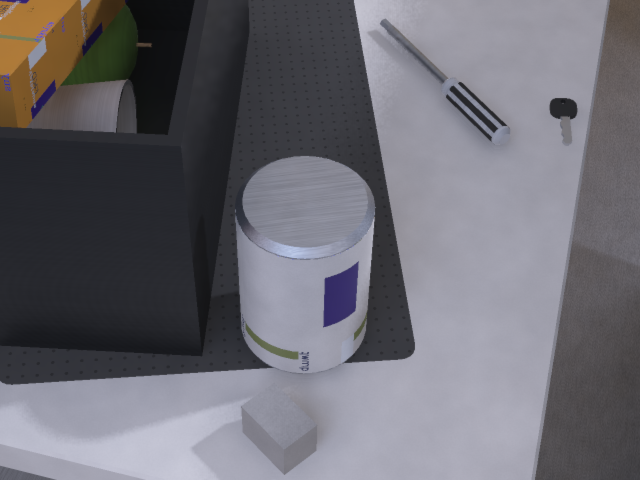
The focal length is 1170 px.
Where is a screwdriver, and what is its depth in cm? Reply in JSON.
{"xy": [457, 93], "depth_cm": 81.4}
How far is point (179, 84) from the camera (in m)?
0.581
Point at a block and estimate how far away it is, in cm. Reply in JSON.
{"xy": [279, 428], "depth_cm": 61.8}
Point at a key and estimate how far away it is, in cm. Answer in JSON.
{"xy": [564, 113], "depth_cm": 81.9}
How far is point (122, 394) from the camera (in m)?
0.662
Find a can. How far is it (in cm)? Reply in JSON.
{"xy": [304, 262], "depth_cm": 59.3}
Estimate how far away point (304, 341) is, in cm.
64.4
